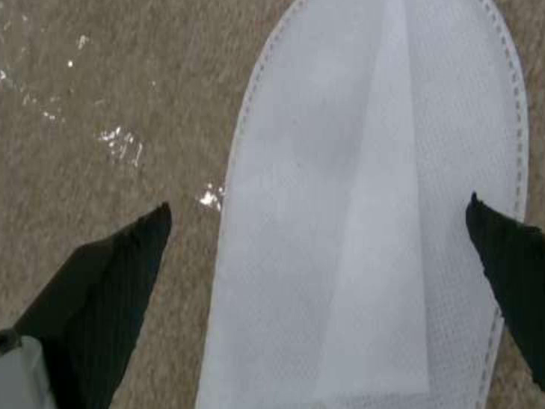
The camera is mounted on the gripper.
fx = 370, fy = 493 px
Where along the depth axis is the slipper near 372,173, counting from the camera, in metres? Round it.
Roughly 0.13m.
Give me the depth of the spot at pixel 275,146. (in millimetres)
Around 152mm.
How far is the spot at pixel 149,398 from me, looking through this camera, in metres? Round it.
0.15m or so.
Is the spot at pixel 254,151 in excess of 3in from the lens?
yes
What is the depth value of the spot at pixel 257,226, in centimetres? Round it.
It's roughly 15cm from the lens.
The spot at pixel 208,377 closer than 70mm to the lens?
no
